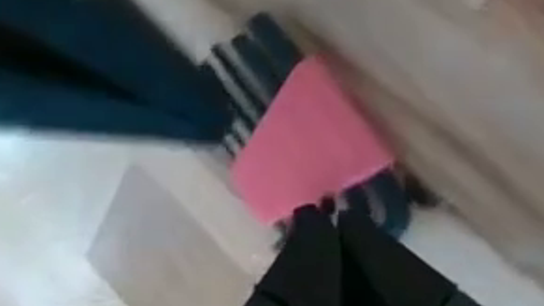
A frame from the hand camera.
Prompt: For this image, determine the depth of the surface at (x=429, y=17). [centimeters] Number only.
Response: 12.1

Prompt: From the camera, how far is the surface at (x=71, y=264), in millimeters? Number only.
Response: 199

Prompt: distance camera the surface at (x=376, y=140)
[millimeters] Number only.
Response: 132

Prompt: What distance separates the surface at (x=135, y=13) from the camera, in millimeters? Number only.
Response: 100

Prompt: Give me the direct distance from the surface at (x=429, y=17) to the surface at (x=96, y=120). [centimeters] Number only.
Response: 6.7

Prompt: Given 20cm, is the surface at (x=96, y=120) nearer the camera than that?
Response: yes

